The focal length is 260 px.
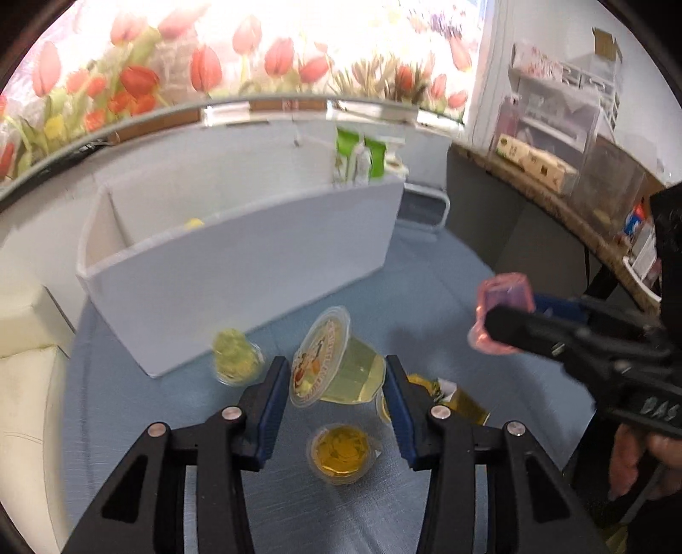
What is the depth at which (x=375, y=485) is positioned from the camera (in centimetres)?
14.9

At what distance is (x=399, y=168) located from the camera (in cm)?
40.4

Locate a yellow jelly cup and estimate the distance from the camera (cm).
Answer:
(337, 362), 10.0 cm

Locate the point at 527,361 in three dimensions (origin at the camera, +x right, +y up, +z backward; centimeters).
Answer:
(22.1, -7.7, -23.7)

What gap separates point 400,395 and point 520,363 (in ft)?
0.77

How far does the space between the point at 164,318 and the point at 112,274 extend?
2.15 inches

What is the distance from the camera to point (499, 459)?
0.06 metres

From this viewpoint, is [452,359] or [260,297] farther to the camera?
[452,359]

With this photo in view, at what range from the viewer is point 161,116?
0.31m

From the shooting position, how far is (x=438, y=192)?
1.184 feet

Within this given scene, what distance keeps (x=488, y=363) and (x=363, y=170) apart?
0.24m

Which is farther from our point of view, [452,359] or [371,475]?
[452,359]

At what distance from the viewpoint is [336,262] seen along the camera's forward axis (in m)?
0.25

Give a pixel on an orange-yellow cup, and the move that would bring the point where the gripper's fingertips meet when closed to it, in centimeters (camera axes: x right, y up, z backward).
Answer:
(341, 454), offset (0.4, -7.2, -2.2)

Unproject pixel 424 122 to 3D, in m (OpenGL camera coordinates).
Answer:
(0.283, 0.553, -0.672)

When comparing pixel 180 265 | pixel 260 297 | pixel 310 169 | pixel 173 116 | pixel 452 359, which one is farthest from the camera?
pixel 173 116

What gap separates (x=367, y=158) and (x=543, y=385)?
31.9 centimetres

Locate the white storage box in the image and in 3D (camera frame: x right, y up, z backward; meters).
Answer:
(239,273), at (-0.070, 0.015, -0.180)

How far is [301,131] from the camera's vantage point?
1.567ft

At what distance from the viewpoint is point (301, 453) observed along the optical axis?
0.531 feet

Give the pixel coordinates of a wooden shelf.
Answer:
(554,200)
